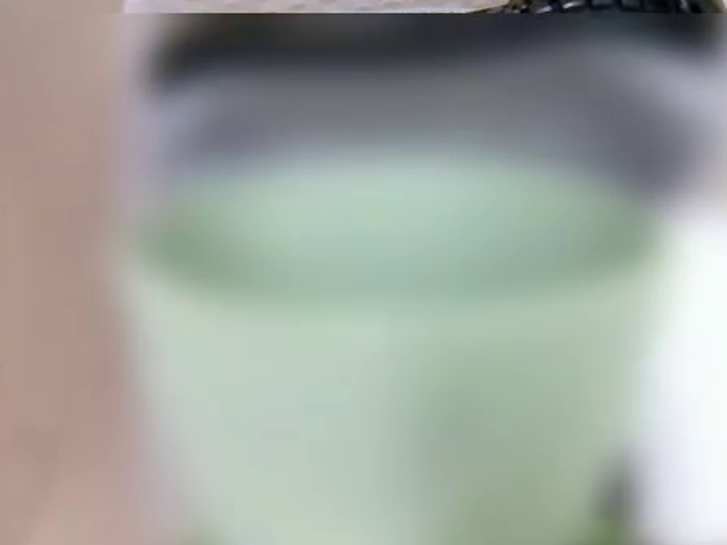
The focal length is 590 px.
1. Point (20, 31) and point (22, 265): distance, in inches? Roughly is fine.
6
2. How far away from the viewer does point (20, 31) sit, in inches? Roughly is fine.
12
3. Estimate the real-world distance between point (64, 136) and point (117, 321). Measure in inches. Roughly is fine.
4
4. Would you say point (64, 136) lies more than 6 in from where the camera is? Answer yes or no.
yes
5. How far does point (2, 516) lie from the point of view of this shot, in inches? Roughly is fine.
11
